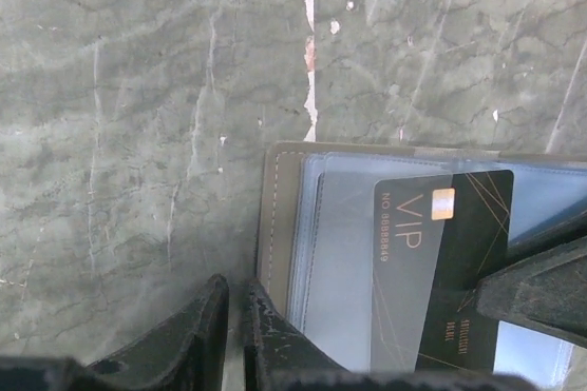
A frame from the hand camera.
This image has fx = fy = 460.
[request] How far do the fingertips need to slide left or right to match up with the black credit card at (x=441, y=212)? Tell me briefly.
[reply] My estimate is 7.3 cm to the right.
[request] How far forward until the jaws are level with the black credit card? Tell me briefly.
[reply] Around 2.6 cm forward.
